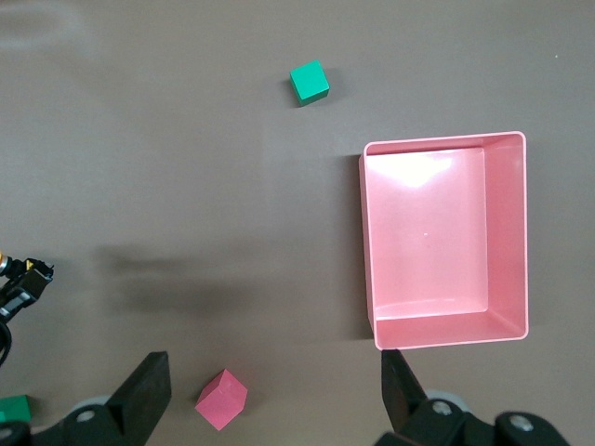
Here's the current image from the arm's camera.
**How wide is the green cube @ <309, 79>, so I know how far to open the claw (meters)?**
Around 0.053 meters across.

